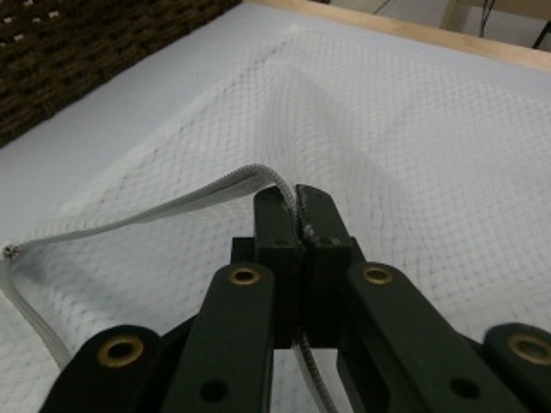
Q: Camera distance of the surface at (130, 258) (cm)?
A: about 18.1 cm
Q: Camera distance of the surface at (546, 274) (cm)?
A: about 17.5 cm
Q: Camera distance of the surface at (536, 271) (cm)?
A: about 17.6 cm
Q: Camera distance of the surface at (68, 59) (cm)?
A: about 25.3 cm
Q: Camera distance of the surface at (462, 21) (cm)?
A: about 129.0 cm
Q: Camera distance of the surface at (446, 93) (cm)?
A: about 27.4 cm
